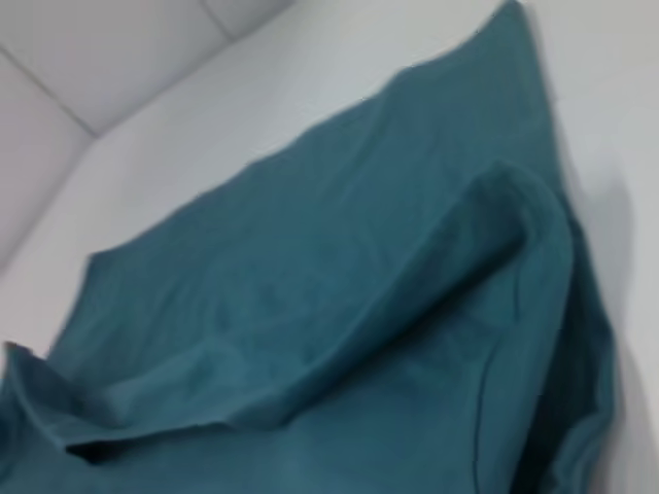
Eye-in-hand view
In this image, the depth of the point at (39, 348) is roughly 0.650 m.
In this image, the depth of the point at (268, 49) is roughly 0.865 m.
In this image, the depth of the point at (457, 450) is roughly 0.254 m.
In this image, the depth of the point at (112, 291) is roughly 0.625 m.
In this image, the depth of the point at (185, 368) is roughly 0.432 m.
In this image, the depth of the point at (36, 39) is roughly 1.077 m.
